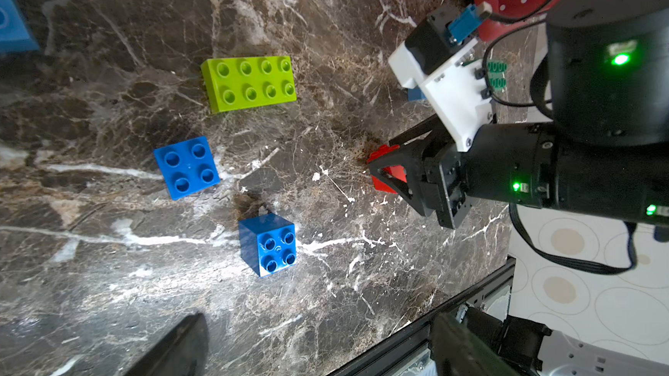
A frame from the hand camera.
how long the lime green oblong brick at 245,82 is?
around 0.065 m
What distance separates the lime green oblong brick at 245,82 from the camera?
around 0.182 m
